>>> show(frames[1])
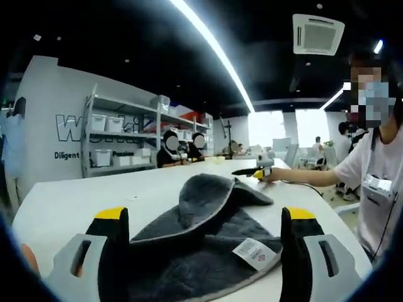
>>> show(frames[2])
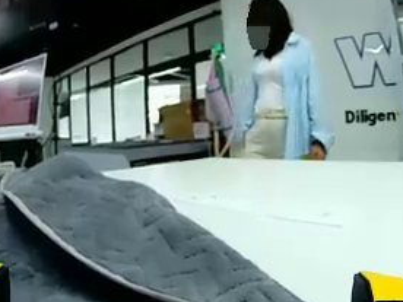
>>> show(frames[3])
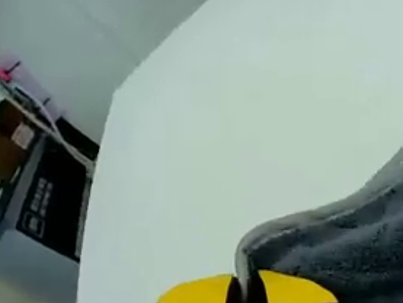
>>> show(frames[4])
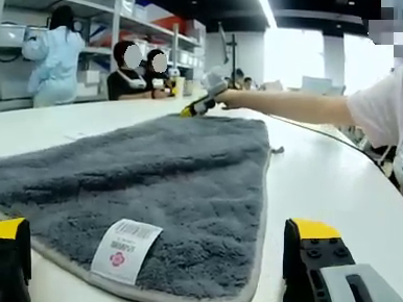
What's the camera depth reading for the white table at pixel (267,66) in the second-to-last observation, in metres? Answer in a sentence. I'd say 0.29 m.
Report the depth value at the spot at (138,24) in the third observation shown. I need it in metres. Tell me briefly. Maybe 2.14 m.
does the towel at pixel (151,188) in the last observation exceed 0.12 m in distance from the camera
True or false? true
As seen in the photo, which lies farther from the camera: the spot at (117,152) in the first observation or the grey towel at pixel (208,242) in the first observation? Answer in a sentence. The spot at (117,152) in the first observation is more distant.
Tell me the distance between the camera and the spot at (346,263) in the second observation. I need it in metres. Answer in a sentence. It's about 0.23 m away.
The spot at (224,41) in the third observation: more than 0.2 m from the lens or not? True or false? true
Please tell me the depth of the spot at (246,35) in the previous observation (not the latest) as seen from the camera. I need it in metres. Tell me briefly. Approximately 0.37 m.
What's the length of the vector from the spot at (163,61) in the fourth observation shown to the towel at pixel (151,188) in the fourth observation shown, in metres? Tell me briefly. Just about 2.53 m.
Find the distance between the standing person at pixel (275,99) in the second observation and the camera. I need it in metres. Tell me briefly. Roughly 1.47 m from the viewpoint.
